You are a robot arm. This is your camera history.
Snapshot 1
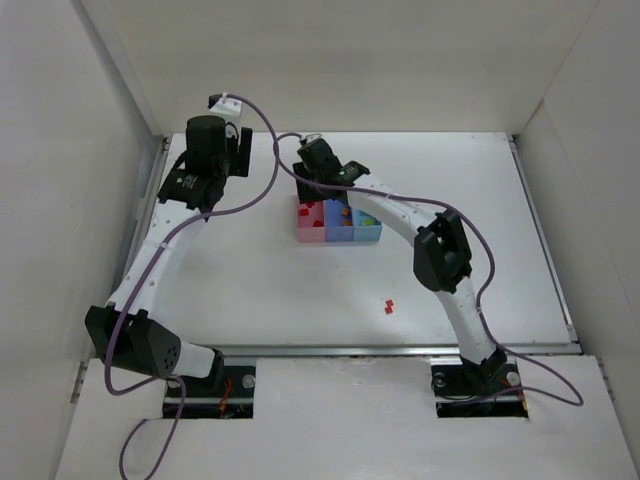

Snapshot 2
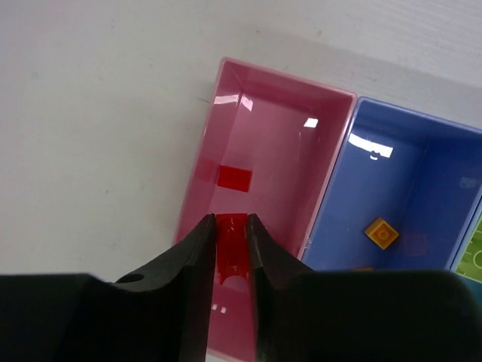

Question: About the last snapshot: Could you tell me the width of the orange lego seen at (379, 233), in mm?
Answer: 20

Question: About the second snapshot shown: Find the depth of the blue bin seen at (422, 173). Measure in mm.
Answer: 210

